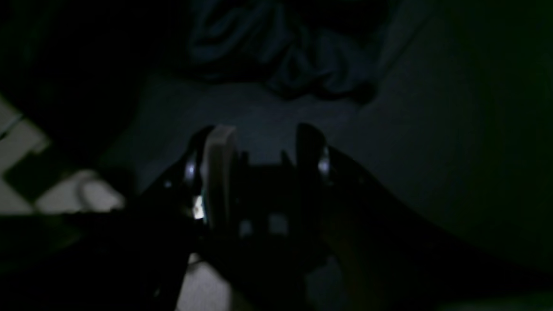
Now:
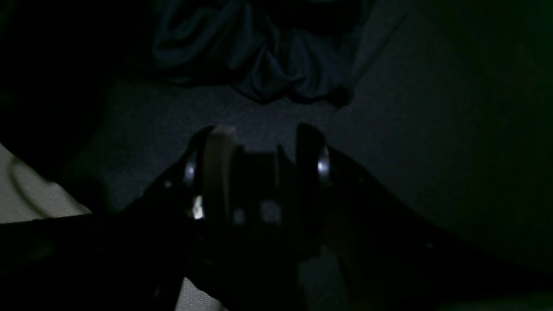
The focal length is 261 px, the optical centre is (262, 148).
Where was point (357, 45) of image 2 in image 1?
[382, 44]
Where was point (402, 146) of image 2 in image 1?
[428, 143]
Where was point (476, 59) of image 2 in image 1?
[502, 59]
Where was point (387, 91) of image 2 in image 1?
[412, 89]
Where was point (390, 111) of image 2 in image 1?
[416, 108]
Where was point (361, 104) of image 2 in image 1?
[387, 101]
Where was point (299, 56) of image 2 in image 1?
[326, 53]
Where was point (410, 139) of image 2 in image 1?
[436, 136]
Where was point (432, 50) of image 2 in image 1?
[457, 49]
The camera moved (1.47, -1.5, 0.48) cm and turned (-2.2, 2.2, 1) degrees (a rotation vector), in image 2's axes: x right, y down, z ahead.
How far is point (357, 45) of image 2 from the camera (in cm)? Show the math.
Same point in image 1: (382, 44)
Lens distortion: small
With the camera's turn undone = (382, 44) rotated by (2.2, -2.2, -1) degrees = (370, 32)
Parallax in x = 370 - 357 = 13 px
Pixels from centre = 370 - 262 = 108 px
Depth = (focal length * move right - pixels from centre * move ahead) / parallax = (261 * 1.47 - 108 * 0.48) / 13 = (383.67 - 51.84) / 13 = 331.83 / 13 = 25.5 cm
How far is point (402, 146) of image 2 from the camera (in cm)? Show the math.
Same point in image 1: (428, 143)
Lens distortion: small
With the camera's turn undone = (428, 143) rotated by (2.2, -2.2, -1) degrees = (414, 130)
Parallax in y = 130 - 146 = -16 px
Pixels from centre = 130 - 148 = -18 px
Depth = (focal length * move down - pixels from centre * move ahead) / parallax = (261 * (-1.5) - (-18) * 0.48) / (-16) = (-391.5 - (-8.64)) / (-16) = -382.86 / (-16) = 23.9 cm
